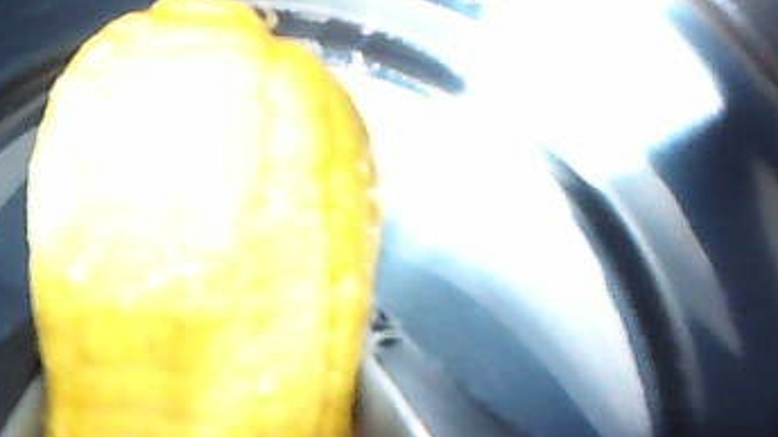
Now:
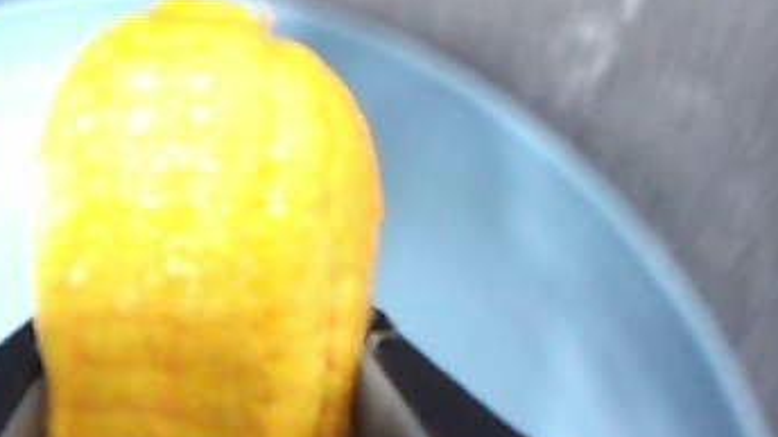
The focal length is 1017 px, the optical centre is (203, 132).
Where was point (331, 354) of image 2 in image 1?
moved
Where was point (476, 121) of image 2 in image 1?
out of view
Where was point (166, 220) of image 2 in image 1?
moved
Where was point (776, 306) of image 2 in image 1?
out of view
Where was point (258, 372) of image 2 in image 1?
moved
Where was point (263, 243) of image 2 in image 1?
moved
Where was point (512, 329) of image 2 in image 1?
out of view
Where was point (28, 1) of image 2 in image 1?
out of view
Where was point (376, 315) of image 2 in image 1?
on the gripper
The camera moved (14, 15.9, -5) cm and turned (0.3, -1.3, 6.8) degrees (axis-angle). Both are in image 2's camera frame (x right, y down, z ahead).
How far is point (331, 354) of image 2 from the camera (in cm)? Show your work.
In image 1: it moved, so can't triangulate
Depth ≈ 10.4 cm
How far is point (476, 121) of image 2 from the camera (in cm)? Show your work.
In image 1: out of view, so can't triangulate
Depth ≈ 16.6 cm
